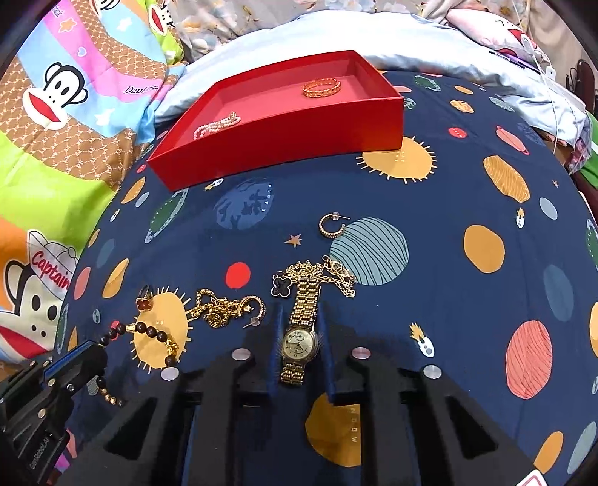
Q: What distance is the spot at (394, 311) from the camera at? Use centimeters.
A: Roughly 12 cm
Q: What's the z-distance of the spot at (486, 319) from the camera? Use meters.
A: Roughly 0.10 m
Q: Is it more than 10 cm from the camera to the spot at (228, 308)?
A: Yes
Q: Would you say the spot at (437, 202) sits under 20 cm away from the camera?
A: Yes
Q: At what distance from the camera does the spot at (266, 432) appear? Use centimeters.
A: Roughly 9 cm
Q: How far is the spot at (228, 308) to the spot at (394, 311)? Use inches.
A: Roughly 4 in
